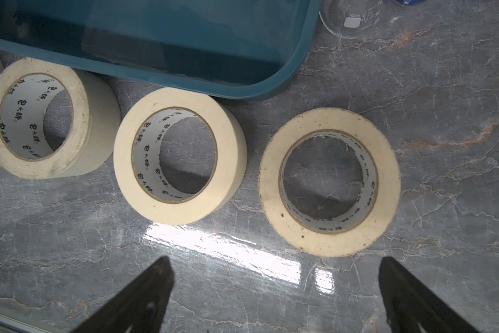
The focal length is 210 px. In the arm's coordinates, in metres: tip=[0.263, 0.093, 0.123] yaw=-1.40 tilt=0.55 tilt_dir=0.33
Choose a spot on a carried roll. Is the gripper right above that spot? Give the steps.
Carried roll: pixel (170, 207)
Where the gripper would land: (283, 223)
Error right in the image ≈ -0.100 m
Error up in the image ≈ 0.010 m
Image right, in the arm's axes = (cos(yaw), sin(yaw)) = (cos(-1.40), sin(-1.40)) = (0.170, -0.985)
Image up, in the arm's axes = (-sin(yaw), cos(yaw)) = (0.985, 0.170)
Move = error right × image right + error up × image up = -0.100 × (0.170, -0.985) + 0.010 × (0.985, 0.170) = (-0.007, 0.100) m
New position = tip + move = (0.263, 0.093) + (-0.007, 0.100) = (0.256, 0.193) m
Distance to move = √((-0.007)² + 0.100²) = 0.100 m
Lined up (within 0.02 m)? 0.100 ≥ 0.02, so no
